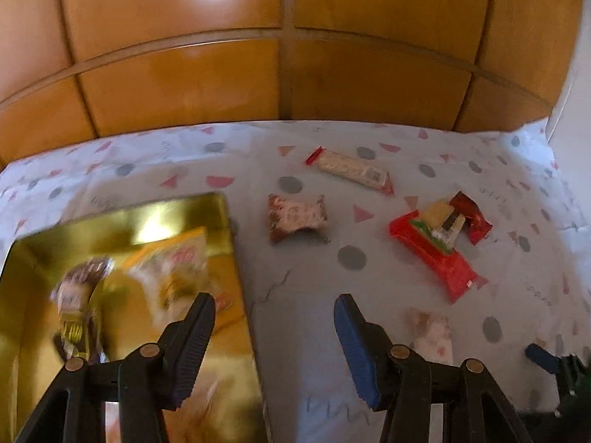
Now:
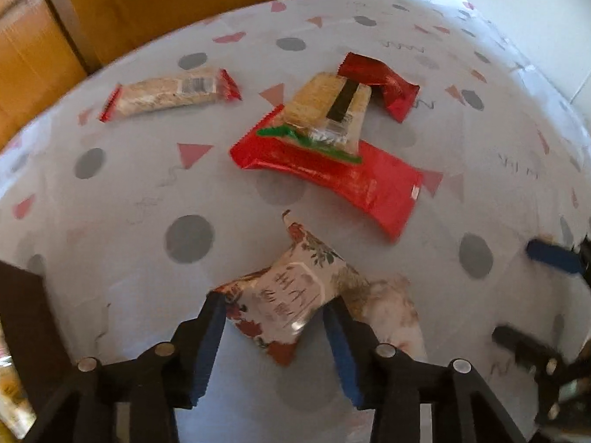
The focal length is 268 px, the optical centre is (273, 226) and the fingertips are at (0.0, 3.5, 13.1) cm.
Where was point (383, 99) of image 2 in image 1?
[469, 228]
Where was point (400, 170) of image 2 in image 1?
[466, 269]
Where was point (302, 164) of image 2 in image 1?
[421, 245]
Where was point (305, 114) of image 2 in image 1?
[432, 221]
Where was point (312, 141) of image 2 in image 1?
[432, 236]
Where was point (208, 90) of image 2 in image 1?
[380, 182]
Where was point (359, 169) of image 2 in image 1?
[447, 259]
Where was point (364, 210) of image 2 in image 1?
[443, 280]
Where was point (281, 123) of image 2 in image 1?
[420, 221]
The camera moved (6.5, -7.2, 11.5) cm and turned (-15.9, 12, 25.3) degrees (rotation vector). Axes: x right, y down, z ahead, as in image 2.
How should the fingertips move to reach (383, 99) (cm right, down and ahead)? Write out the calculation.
Match in image 1: (469, 228)
Lens distortion: too large to triangulate
Depth: about 18.5 cm
Right of the camera: about 8.8 cm
Down from the camera: about -10.2 cm
From the fingertips = (right, down, depth) - fingertips = (8.8, -10.2, 18.5) - (0.0, 3.5, 13.1) = (8.8, -13.7, 5.4) cm
If I closed now, would that point be between the fingertips? no
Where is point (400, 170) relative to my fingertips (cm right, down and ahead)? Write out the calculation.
Match in image 1: (466, 269)
Lens distortion: too large to triangulate
Depth: about 15.9 cm
Right of the camera: about 8.3 cm
Down from the camera: about -3.7 cm
From the fingertips = (right, down, depth) - fingertips = (8.3, -3.7, 15.9) - (0.0, 3.5, 13.1) = (8.3, -7.2, 2.8) cm
If I closed now, would that point be between the fingertips? no
